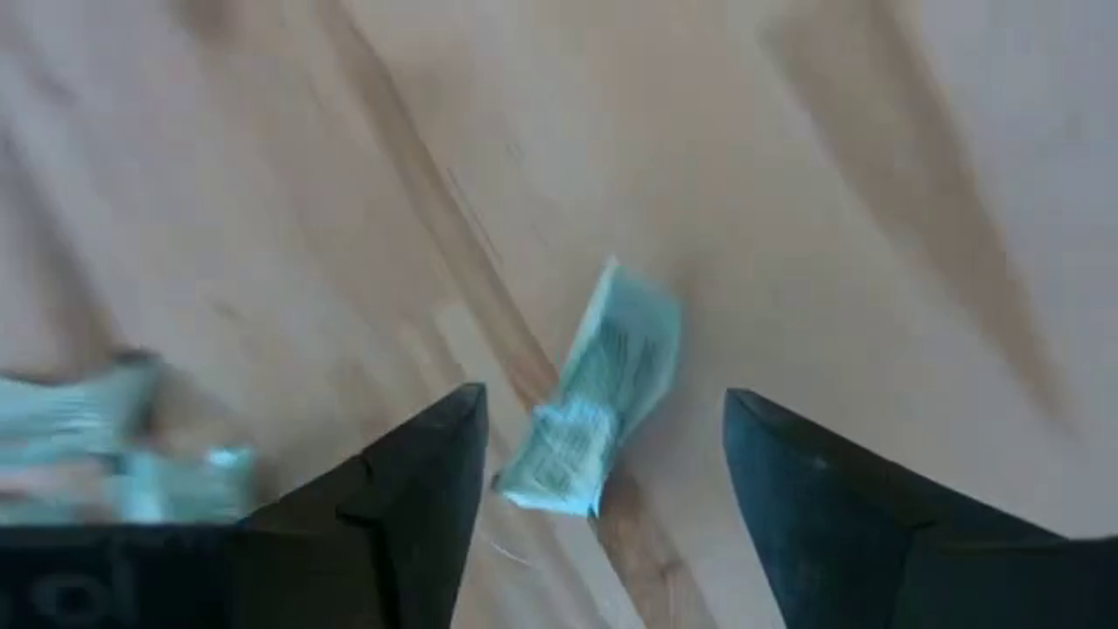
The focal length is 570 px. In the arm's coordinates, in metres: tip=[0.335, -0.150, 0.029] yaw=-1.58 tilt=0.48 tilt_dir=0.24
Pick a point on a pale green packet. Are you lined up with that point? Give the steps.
Pale green packet: pixel (619, 367)
Where the gripper would land: (619, 414)
Error right in the image ≈ 0.000 m
Error up in the image ≈ 0.011 m
Image right, in the arm's axes = (cos(yaw), sin(yaw)) = (cos(-1.58), sin(-1.58)) = (-0.009, -1.000)
Image up, in the arm's axes = (-sin(yaw), cos(yaw)) = (1.000, -0.009)
Move = error right × image right + error up × image up = 0.000 × (-0.009, -1.000) + 0.011 × (1.000, -0.009) = (0.011, 0.000) m
New position = tip + move = (0.335, -0.150) + (0.011, 0.000) = (0.346, -0.150) m
Length of the move = √(0.011² + 0.000²) = 0.011 m
Lined up (within 0.02 m)? 0.011 < 0.02, so yes
